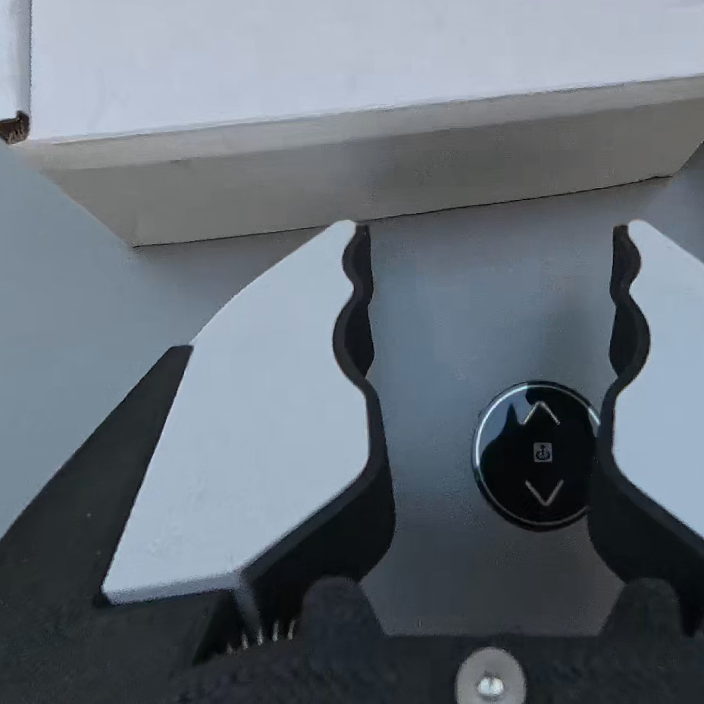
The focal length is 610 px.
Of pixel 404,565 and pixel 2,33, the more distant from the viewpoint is pixel 404,565.
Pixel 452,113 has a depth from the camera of 0.12 m.
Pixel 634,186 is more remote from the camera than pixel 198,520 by 0.09 m.
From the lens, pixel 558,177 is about 0.15 m away.
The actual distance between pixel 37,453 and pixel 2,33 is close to 0.09 m.
